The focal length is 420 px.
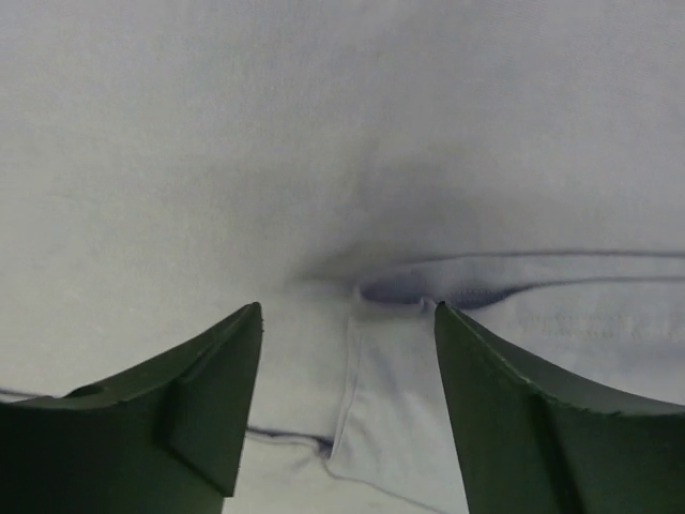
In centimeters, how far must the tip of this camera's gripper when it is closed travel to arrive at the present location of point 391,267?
3.1

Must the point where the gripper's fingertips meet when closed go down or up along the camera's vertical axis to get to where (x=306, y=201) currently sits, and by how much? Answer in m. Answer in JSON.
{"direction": "up", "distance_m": 0.042}

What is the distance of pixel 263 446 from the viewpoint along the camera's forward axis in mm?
218

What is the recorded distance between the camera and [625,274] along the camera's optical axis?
15.9 cm

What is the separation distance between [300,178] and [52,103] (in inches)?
3.88

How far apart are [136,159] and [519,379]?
15.6 centimetres

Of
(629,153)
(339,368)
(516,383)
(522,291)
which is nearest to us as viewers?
(516,383)

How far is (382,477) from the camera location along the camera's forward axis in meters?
0.218

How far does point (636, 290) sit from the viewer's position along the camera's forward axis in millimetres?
161

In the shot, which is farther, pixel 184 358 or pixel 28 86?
pixel 28 86

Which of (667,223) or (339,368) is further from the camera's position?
(339,368)

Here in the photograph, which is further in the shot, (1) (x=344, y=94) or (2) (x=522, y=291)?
(2) (x=522, y=291)

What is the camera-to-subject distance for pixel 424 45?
13.6 cm

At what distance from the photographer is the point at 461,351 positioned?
11.5 cm

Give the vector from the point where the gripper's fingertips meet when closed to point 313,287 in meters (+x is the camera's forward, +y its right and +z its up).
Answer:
(0.027, -0.015, 0.008)

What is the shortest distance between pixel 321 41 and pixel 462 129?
56 mm

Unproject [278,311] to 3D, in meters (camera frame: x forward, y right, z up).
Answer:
(0.184, -0.031, -0.021)

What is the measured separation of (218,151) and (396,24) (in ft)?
0.252

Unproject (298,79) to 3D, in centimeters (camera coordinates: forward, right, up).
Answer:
(14.5, -1.8, 6.3)

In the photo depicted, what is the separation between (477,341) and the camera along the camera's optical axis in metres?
0.105

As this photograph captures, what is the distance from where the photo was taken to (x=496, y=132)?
144mm

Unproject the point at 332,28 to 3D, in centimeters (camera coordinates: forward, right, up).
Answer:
(13.7, -0.6, 7.7)

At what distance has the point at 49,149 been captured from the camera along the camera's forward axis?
0.543ft

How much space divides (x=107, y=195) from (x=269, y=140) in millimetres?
74

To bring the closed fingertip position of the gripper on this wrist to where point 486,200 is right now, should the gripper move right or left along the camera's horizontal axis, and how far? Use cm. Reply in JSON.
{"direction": "right", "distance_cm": 5.1}

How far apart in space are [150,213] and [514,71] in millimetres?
146

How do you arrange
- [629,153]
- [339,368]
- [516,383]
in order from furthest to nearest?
[339,368] → [629,153] → [516,383]
